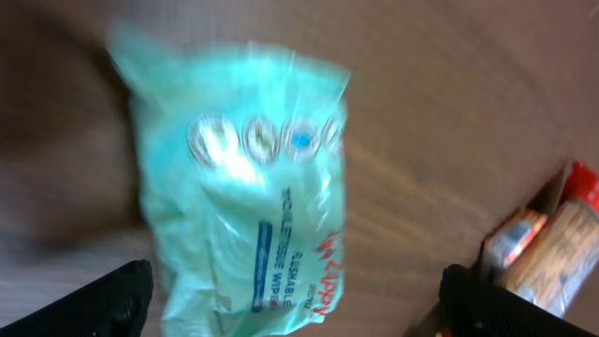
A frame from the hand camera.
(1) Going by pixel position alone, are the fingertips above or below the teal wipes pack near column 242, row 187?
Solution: In the photo, the fingertips are below the teal wipes pack near column 242, row 187.
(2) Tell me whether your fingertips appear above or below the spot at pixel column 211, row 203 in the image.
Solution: The fingertips appear below the spot at pixel column 211, row 203 in the image.
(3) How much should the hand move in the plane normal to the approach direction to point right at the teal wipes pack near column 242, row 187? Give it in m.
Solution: You'd move 0.019 m to the left and 0.020 m up.
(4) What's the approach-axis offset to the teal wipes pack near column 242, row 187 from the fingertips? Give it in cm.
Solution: 2.1 cm in the pointing direction.
